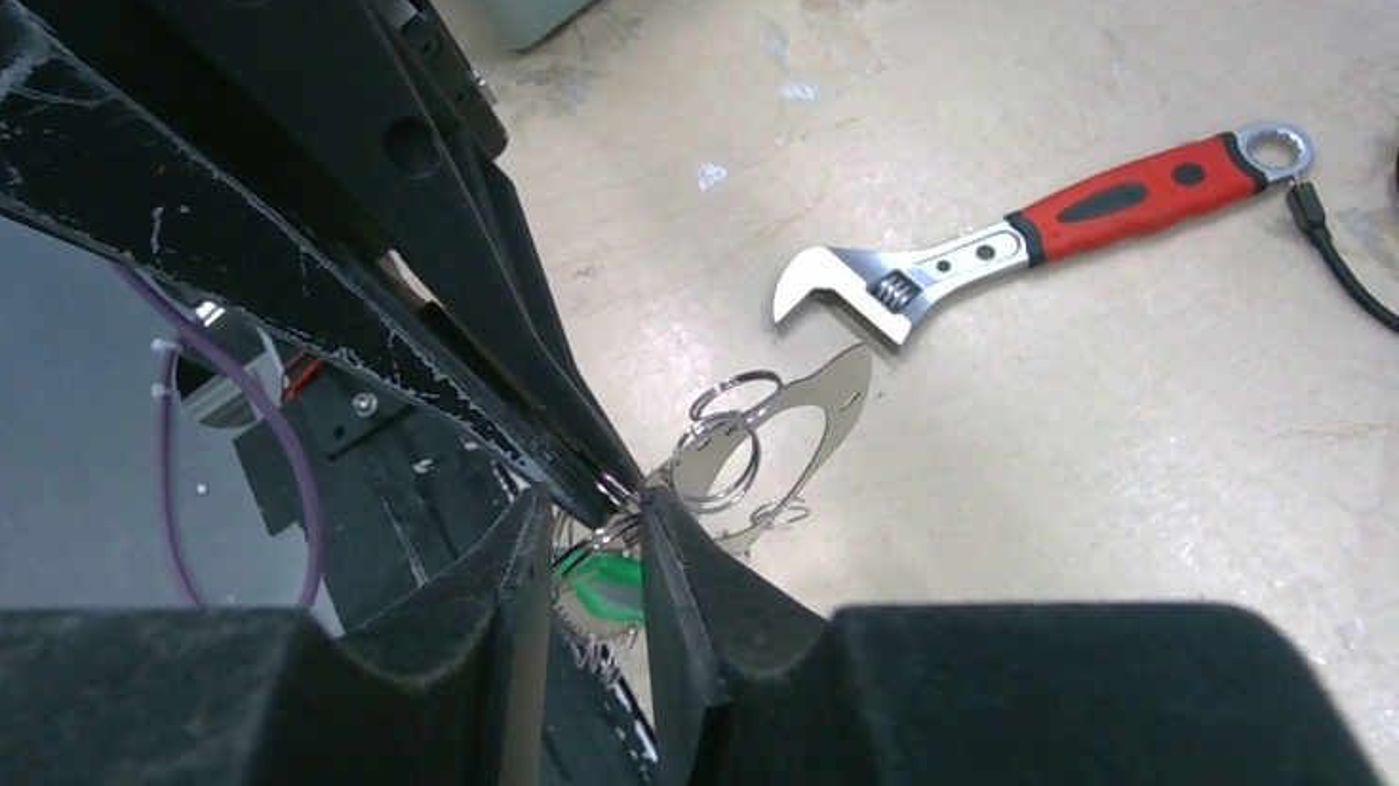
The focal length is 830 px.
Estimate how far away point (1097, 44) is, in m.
0.431
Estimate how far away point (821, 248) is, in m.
0.412
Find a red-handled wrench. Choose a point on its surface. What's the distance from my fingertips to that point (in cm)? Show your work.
Where the fingertips would meet: at (596, 486), depth ≈ 14.8 cm
Red-handled wrench: at (1194, 177), depth ≈ 38.0 cm
Ahead = object depth − fingertip depth = 38.0 − 14.8 = 23.2 cm
Right of the fingertips ≈ 27.5 cm
Down from the fingertips ≈ -10.2 cm
Straight-line distance = √(ahead² + right² + down²) = √(23.2² + 27.5² + (-10.2)²) = 37.4 cm
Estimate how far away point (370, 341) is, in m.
0.133
